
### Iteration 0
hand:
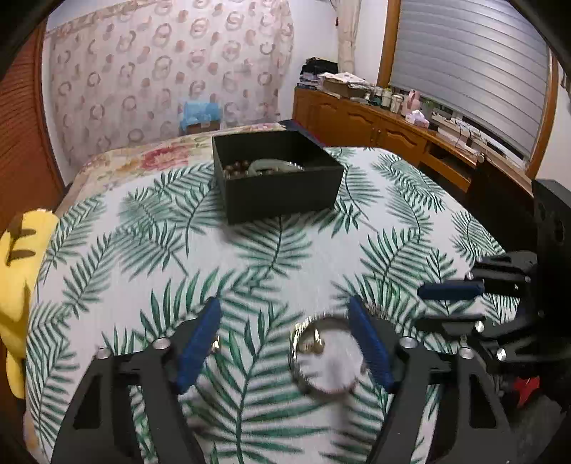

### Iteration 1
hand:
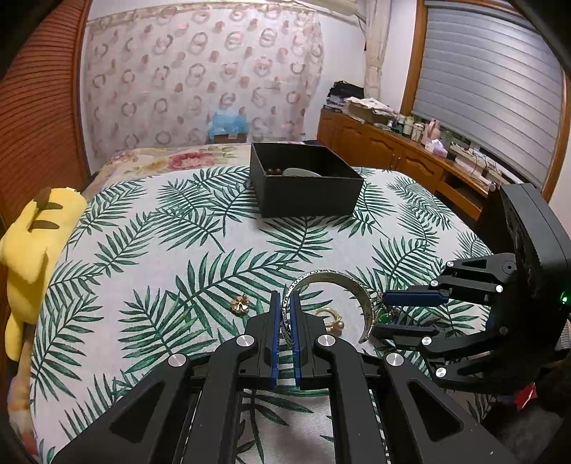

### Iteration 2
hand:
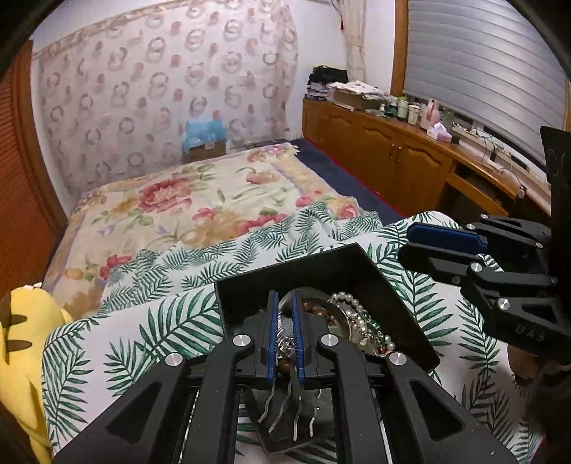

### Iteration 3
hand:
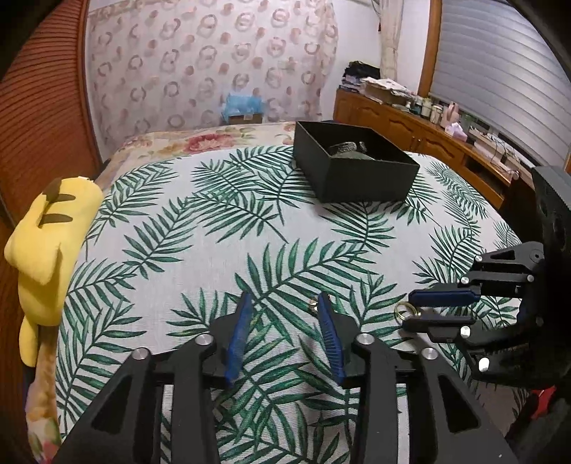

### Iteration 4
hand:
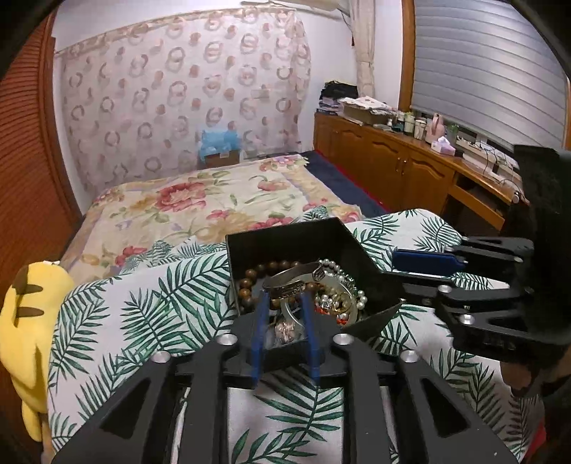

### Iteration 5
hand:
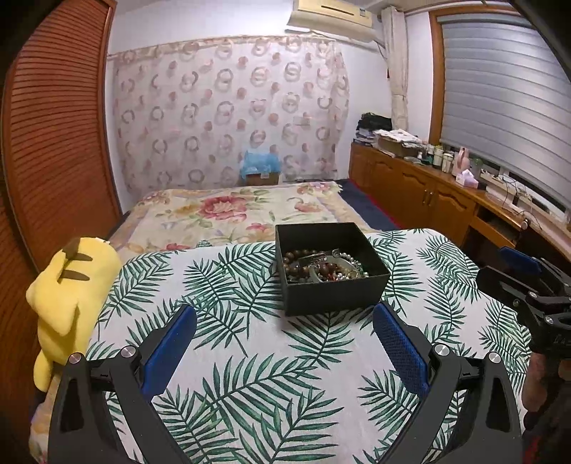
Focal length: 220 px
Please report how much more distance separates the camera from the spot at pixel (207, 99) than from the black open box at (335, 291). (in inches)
Roughly 52.9 inches.

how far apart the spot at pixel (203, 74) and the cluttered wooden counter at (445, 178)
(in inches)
Roughly 84.7 inches.

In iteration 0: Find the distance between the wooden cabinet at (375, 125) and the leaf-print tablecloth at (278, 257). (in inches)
Roughly 60.4 inches.

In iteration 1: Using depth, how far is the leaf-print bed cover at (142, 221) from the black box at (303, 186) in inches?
Roughly 8.0 inches.

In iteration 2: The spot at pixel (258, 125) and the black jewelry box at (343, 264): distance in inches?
Roughly 77.2 inches.

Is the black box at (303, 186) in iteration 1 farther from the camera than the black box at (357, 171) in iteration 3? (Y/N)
Y.

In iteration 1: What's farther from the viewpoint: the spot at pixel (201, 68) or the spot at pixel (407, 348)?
The spot at pixel (201, 68).

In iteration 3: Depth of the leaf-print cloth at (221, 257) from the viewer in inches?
Roughly 6.9 inches.

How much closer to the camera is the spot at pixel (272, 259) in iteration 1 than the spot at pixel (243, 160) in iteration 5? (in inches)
70.3 inches.

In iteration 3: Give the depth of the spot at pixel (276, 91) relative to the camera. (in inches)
Roughly 68.1 inches.

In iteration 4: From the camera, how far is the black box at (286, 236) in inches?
Roughly 9.4 inches.

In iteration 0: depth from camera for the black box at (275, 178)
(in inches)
Roughly 7.9 inches.

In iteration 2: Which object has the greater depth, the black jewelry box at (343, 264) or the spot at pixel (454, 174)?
The spot at pixel (454, 174).

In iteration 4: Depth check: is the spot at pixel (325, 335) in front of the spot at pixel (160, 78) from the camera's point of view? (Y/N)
Y.

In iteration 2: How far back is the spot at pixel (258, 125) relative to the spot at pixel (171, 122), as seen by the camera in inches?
Roughly 13.7 inches.

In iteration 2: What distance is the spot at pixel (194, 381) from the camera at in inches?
Roughly 2.5 inches.

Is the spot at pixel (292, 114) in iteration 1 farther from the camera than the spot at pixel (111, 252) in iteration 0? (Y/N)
Y.

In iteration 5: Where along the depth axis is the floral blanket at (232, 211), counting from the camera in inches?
Roughly 45.0 inches.

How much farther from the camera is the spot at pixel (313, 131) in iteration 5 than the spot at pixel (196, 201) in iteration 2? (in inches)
43.9 inches.

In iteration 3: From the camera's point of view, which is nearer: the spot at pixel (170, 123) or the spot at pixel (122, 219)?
The spot at pixel (122, 219).

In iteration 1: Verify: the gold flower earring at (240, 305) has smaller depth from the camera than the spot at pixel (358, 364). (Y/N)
N.

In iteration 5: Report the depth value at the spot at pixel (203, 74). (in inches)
Roughly 56.5 inches.

